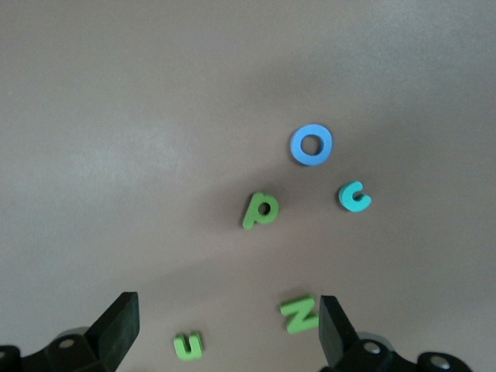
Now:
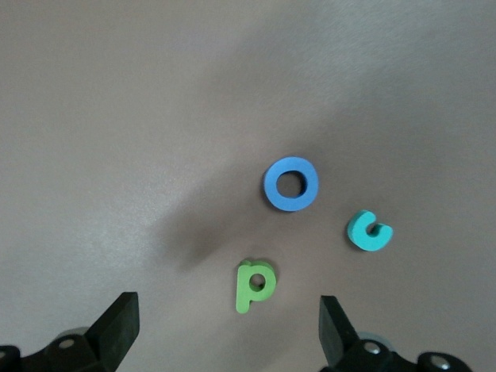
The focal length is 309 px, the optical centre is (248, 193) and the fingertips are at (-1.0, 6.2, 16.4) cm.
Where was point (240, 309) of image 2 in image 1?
[245, 225]
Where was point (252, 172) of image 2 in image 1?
[285, 128]
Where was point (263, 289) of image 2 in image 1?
[266, 215]
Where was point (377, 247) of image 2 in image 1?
[357, 209]
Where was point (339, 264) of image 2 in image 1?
[325, 215]
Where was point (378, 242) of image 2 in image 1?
[358, 206]
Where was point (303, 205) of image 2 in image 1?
[315, 162]
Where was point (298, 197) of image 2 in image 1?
[313, 156]
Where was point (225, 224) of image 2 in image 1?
[254, 160]
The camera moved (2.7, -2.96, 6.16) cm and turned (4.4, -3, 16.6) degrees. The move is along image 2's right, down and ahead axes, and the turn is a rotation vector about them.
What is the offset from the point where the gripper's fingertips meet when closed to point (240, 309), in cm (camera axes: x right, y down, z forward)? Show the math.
Same point in image 1: (245, 225)
Lens distortion: small
Without the rotation = (245, 225) rotated by (-4.4, 3, -16.6) degrees = (274, 246)
Disparity in y = 246 - 309 = -63 px
Pixels from centre = 246 - 193 = 53 px
Depth = (focal length * move down - pixels from centre * move ahead) / disparity = (309 * (-2.96) - 53 * 6.16) / (-63) = (-914.64 - 326.48) / (-63) = -1241.12 / (-63) = 19.7 cm
Right of the camera = (x - centre x) * depth / focal length = (240 - 248) * 19.7 / 309 = -0.5 cm
Down from the camera = (y - centre y) * depth / focal length = (309 - 193) * 19.7 / 309 = 7.4 cm
From the fingertips = (right, down, depth) - fingertips = (-0.5, 7.4, 19.7) - (-1.0, 6.2, 16.4) = (0.5, 1.2, 3.3) cm
Would closing now pinch that exact spot? no
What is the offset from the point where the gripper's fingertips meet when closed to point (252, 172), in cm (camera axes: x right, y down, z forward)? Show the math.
Same point in image 1: (285, 128)
Lens distortion: small
Without the rotation = (285, 128) rotated by (-4.4, 3, -16.6) degrees = (284, 142)
Disparity in x = 284 - 252 = 32 px
Pixels from centre = 284 - 248 = 36 px
Depth = (focal length * move right - pixels from centre * move ahead) / disparity = (309 * 2.7 - 36 * 6.16) / 32 = (834.3 - 221.76) / 32 = 612.54 / 32 = 19.1 cm
Right of the camera = (x - centre x) * depth / focal length = (252 - 248) * 19.1 / 309 = 0.2 cm
Down from the camera = (y - centre y) * depth / focal length = (172 - 193) * 19.1 / 309 = -1.3 cm
From the fingertips = (right, down, depth) - fingertips = (0.2, -1.3, 19.1) - (-1.0, 6.2, 16.4) = (1.2, -7.5, 2.7) cm
Would closing now pinch that exact spot? no
